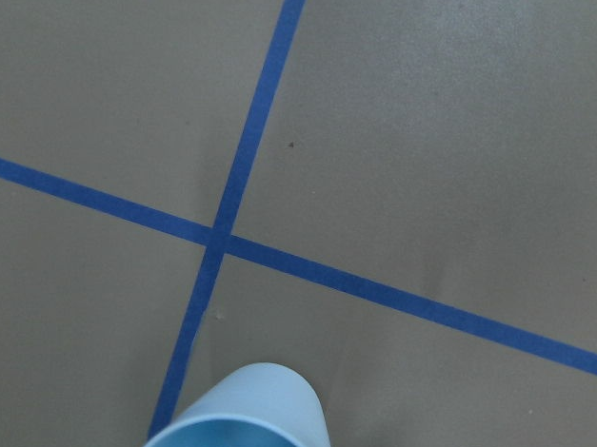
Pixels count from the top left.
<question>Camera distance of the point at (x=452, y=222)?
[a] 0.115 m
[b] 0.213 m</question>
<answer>[b] 0.213 m</answer>
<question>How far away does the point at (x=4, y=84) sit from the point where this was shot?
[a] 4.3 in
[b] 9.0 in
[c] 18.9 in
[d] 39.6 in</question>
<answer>[b] 9.0 in</answer>
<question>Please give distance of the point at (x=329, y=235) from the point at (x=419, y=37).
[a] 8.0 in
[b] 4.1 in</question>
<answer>[b] 4.1 in</answer>
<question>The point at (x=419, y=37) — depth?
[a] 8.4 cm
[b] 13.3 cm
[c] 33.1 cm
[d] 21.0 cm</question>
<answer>[d] 21.0 cm</answer>
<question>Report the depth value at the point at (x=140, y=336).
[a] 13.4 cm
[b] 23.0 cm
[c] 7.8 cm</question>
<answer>[b] 23.0 cm</answer>
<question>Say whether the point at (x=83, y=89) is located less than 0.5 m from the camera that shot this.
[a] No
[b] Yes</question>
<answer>[b] Yes</answer>
